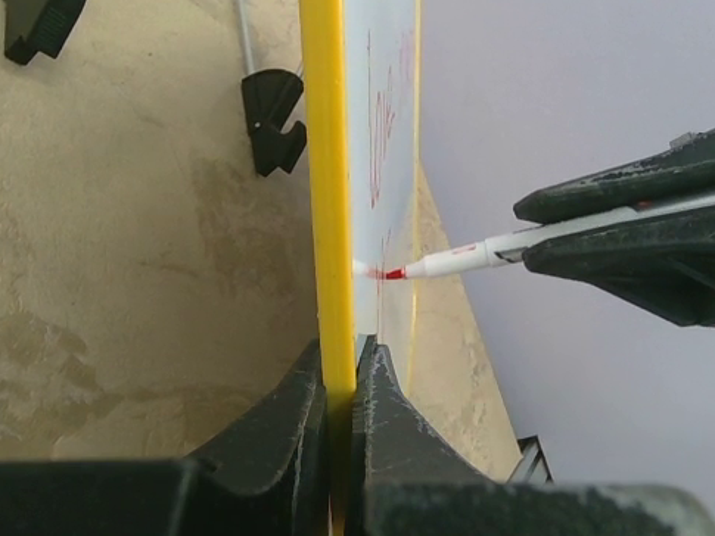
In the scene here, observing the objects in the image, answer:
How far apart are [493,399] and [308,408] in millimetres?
536

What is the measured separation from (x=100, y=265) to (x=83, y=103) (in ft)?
0.250

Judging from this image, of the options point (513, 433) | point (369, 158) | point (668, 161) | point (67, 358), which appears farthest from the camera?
point (513, 433)

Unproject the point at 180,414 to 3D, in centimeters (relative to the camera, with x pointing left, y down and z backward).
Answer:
(7.4, 6.1, -24.2)

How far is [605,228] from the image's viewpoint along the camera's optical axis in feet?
0.537

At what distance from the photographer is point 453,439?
475mm

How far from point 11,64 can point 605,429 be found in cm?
62.2

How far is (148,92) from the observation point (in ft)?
0.965

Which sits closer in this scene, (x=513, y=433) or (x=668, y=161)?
(x=668, y=161)

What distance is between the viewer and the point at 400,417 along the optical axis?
3.59 inches

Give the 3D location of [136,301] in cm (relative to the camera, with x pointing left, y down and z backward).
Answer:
(9.3, 1.4, -24.4)

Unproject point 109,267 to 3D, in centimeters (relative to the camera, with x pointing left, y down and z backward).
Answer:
(10.1, 0.0, -23.7)

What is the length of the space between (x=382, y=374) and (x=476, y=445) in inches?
17.11

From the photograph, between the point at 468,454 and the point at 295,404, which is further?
the point at 468,454

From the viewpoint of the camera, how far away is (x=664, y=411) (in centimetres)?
59.2

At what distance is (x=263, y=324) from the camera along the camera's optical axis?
310 millimetres

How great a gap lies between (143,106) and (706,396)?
58.5 cm

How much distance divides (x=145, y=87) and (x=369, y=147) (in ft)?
0.706

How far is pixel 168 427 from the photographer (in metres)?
0.235

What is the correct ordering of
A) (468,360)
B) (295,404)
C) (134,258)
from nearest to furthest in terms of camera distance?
1. (295,404)
2. (134,258)
3. (468,360)

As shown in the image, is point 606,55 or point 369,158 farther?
point 606,55

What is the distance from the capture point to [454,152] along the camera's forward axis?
2.204 ft

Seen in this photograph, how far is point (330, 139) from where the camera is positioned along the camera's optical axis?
9.1 cm
